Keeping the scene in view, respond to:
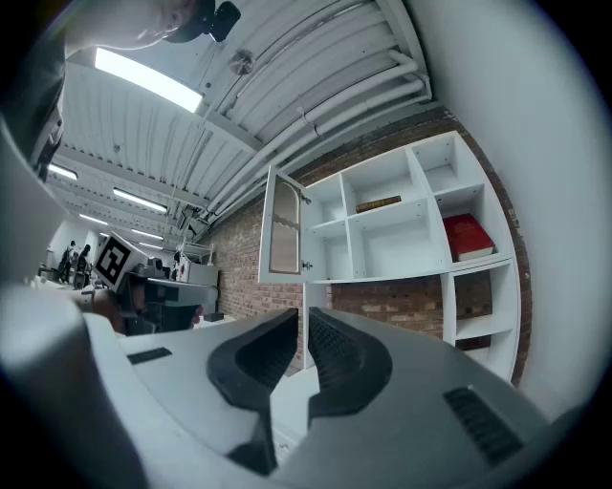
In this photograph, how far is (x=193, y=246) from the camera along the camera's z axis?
258.3cm

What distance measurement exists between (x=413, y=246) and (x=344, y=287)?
1.676ft

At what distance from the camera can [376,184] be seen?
89.3 centimetres

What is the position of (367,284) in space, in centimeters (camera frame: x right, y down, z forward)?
(39.6, 28.6, 86.2)

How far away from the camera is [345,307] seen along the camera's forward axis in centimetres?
91.1

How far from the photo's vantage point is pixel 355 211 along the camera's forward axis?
86.0 centimetres

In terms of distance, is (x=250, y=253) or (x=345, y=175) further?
(x=250, y=253)

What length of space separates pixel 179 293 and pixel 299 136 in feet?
5.086

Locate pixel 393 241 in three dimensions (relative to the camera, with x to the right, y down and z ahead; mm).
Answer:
(511, 10, 768)

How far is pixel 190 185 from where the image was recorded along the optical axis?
2277 mm

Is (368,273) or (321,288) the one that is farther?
(321,288)

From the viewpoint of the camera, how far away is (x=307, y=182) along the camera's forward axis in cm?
144.5

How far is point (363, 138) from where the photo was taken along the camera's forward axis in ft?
3.693

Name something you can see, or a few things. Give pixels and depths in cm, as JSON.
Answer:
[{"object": "door", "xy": [285, 229], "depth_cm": 76.6}]

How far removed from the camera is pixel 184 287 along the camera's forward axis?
0.155m

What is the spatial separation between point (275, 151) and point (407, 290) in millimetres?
1963

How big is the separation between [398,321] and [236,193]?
2.327 metres

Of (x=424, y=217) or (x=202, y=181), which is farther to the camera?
(x=202, y=181)
